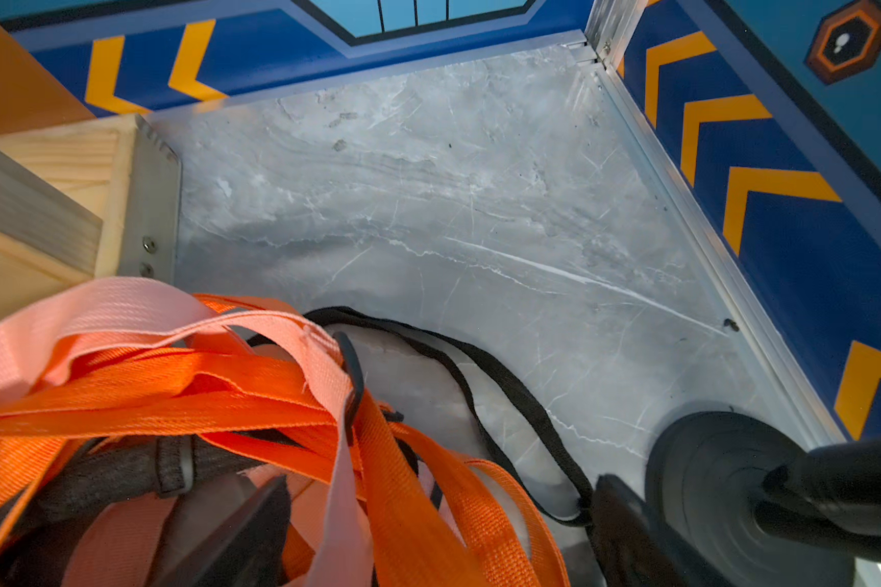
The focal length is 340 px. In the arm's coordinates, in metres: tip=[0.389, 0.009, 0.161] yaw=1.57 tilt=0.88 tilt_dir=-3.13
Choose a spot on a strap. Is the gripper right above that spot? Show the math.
Strap: pixel (492, 371)
Spot straight below the gripper: (448, 475)
Offset right in the image ~ 0.032 m
Offset up in the image ~ 0.064 m
Image right, in the arm's axes = (cos(yaw), sin(yaw)) = (cos(1.57), sin(1.57)) = (0.001, 1.000)
Image up, in the arm's axes = (-sin(yaw), cos(yaw)) = (-1.000, 0.001)
Move = offset right * image right + offset up * image up = 0.032 * (0.001, 1.000) + 0.064 * (-1.000, 0.001) = (-0.064, 0.032) m
Target = tip + move = (0.389, 0.009) + (-0.064, 0.032) = (0.325, 0.041) m
Length of the move = sqrt((-0.064)**2 + 0.032**2) = 0.072 m
Lined up (within 0.02 m)? 0.072 >= 0.02, so no
